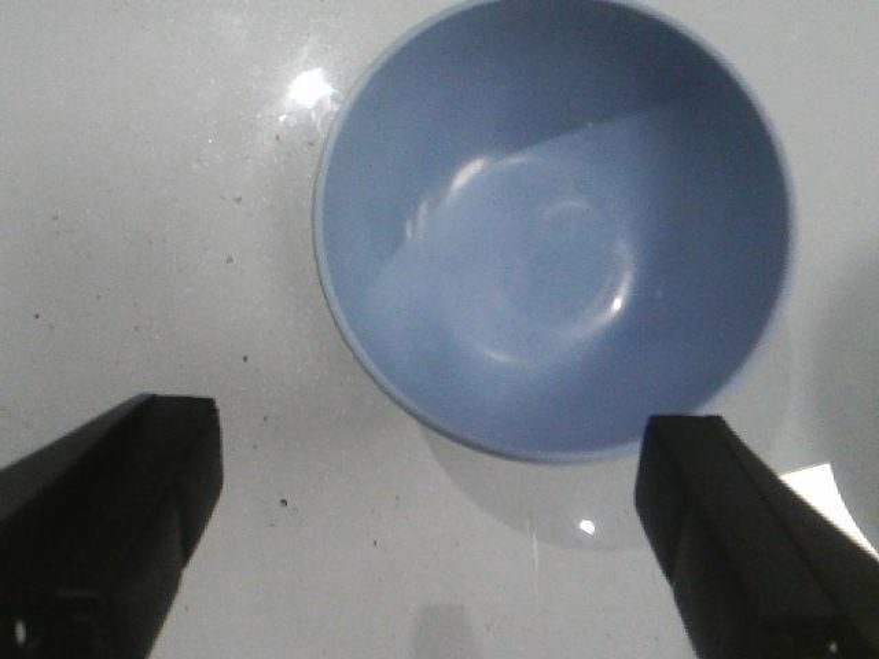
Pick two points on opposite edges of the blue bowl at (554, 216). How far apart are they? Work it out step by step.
Actual size ≈ 13.1 cm
Opposite edges: (316, 230), (789, 230)
Size in pixels = 789 − 316 = 473 px
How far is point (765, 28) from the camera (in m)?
0.252
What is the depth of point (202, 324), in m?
0.250
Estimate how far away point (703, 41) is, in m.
0.196
